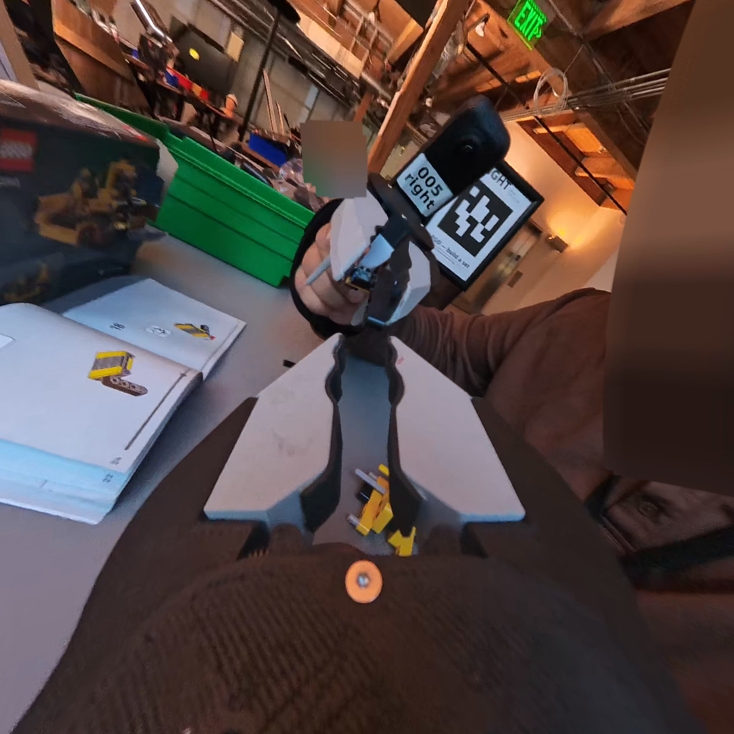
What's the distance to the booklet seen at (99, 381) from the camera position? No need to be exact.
16 cm

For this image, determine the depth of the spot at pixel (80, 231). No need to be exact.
22 cm

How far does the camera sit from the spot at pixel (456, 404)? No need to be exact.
9 cm

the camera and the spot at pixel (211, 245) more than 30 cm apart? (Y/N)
Y

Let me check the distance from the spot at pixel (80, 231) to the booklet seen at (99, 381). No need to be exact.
13 cm

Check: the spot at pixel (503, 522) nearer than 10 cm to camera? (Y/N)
Y

